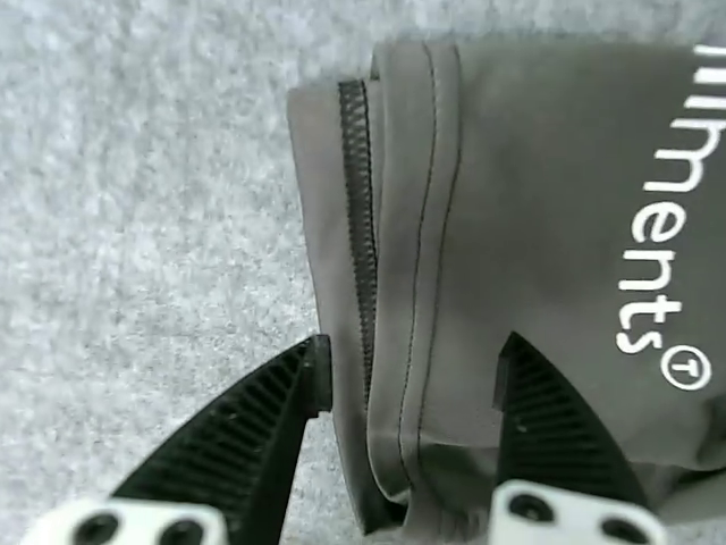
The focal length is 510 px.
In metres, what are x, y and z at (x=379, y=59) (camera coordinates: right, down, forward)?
(0.007, -0.046, 0.116)

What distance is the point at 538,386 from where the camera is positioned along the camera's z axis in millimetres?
106

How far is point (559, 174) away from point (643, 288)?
0.04 meters

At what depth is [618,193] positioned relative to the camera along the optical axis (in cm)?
12.6

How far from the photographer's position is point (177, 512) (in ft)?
0.24

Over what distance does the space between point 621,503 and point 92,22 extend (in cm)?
13.9

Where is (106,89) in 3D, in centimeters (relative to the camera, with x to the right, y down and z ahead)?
(-5.8, -4.2, 12.4)

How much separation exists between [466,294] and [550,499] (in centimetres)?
6.7

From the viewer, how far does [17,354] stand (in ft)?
0.52

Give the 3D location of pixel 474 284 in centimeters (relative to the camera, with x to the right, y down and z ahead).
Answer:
(3.3, 0.5, 13.5)

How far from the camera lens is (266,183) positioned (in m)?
0.13

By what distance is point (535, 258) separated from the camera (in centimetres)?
13.3

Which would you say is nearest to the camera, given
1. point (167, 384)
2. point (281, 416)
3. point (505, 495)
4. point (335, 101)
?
point (505, 495)

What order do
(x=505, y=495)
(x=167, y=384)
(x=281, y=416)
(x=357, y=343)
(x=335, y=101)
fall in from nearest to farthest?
(x=505, y=495), (x=281, y=416), (x=335, y=101), (x=357, y=343), (x=167, y=384)

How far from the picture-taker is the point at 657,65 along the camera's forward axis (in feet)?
0.38

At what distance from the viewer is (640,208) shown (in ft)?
0.42

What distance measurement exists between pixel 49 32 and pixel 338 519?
17.7 centimetres

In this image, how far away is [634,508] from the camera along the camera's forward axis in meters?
0.07

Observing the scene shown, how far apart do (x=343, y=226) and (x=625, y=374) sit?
3.48 inches

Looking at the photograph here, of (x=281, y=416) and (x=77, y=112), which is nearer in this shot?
(x=281, y=416)

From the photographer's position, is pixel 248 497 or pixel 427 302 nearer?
pixel 248 497

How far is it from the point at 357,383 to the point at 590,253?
0.235 ft

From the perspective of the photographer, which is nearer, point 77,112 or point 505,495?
point 505,495
